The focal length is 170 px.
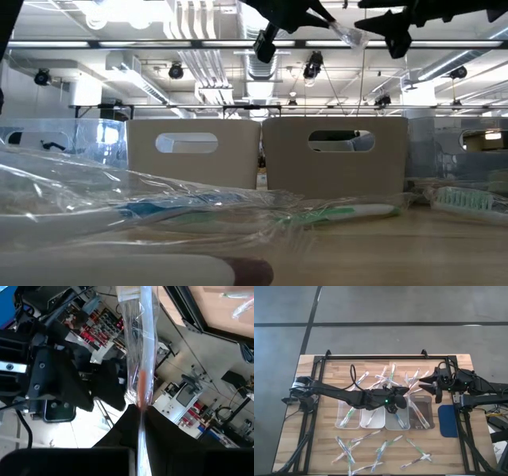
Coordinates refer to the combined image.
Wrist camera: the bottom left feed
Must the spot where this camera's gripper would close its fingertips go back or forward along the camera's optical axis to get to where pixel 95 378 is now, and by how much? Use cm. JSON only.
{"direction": "forward", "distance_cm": 12.2}

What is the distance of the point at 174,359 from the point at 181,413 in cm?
151.4

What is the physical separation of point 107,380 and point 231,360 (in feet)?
9.947

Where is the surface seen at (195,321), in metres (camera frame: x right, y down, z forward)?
(0.211, -0.183, 0.529)

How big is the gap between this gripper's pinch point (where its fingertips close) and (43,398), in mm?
125

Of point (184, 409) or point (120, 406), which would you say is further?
point (184, 409)

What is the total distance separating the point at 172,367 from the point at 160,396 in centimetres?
88.2

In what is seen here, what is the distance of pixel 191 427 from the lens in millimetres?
4644

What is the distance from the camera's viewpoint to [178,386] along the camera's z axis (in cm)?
482.7

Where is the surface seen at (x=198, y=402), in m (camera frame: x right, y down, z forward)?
(1.927, 0.577, 4.619)

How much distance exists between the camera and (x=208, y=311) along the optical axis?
0.467 metres

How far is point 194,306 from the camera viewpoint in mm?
483

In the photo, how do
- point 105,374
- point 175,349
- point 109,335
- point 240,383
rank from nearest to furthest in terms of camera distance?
point 105,374 → point 240,383 → point 175,349 → point 109,335

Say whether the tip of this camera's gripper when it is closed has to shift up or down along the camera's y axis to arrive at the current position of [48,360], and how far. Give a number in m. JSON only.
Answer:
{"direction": "up", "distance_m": 0.041}

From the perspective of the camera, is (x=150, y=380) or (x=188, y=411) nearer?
(x=150, y=380)

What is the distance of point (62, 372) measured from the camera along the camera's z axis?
172 millimetres

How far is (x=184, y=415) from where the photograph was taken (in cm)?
475.8

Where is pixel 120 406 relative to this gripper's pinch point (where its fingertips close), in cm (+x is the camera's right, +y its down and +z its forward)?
(-1.6, 0.8, 7.8)

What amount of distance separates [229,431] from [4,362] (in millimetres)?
3267

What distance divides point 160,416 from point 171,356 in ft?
15.867

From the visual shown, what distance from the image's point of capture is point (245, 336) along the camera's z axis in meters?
0.442

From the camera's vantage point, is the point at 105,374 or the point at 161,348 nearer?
the point at 105,374

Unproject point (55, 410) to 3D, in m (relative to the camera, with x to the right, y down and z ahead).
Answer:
(-0.099, 0.041, 0.236)

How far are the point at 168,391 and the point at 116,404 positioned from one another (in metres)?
4.842

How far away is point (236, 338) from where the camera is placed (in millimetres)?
456

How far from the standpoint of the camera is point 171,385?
4.900 metres

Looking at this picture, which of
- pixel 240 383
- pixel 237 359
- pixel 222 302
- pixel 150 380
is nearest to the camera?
pixel 150 380
